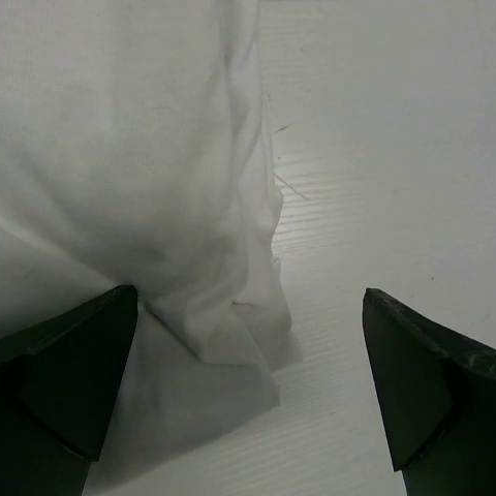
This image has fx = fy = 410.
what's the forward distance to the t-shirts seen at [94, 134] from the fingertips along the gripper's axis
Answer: about 3.8 cm
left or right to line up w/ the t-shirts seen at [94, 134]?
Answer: left
